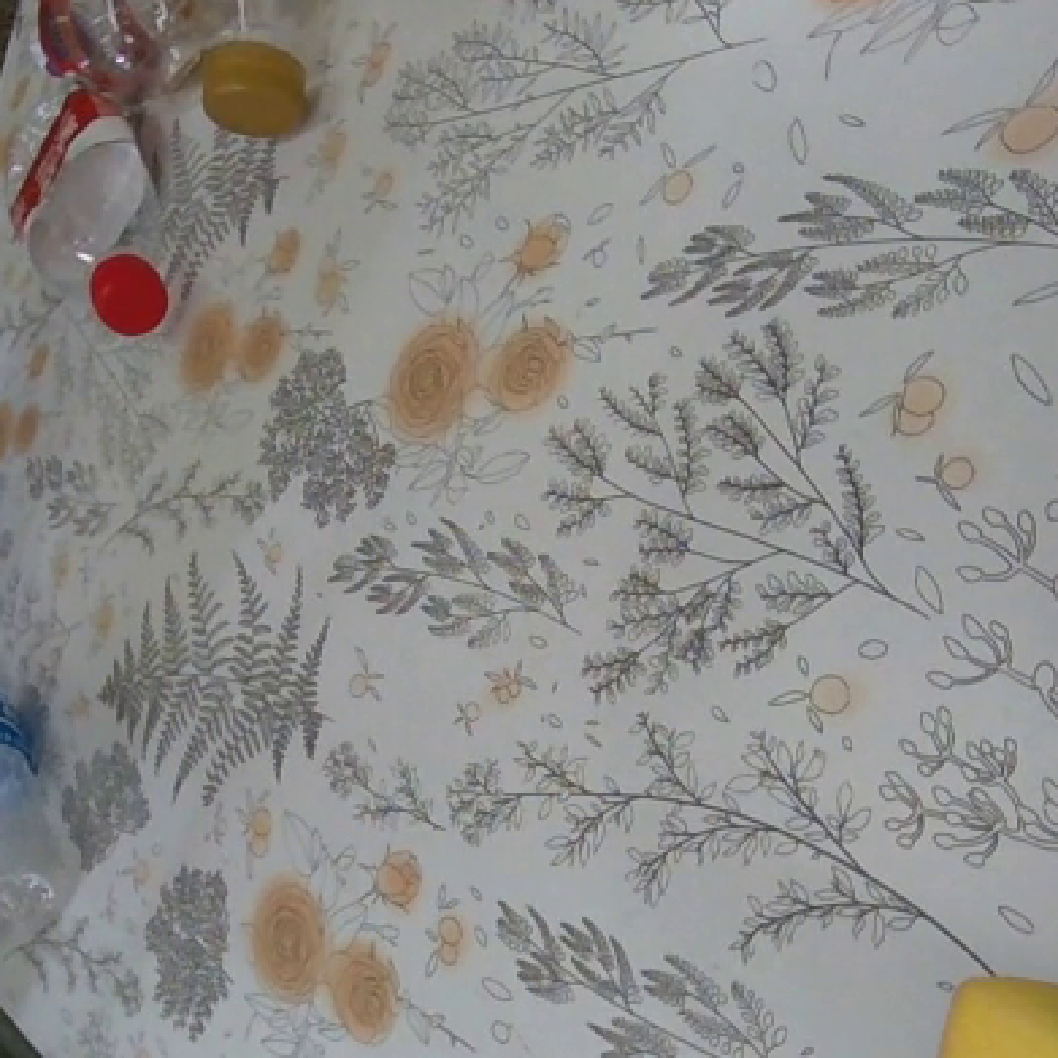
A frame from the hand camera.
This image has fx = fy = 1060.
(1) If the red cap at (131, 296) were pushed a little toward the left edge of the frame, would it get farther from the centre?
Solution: Yes.
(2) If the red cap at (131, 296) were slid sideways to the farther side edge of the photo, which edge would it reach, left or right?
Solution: Right.
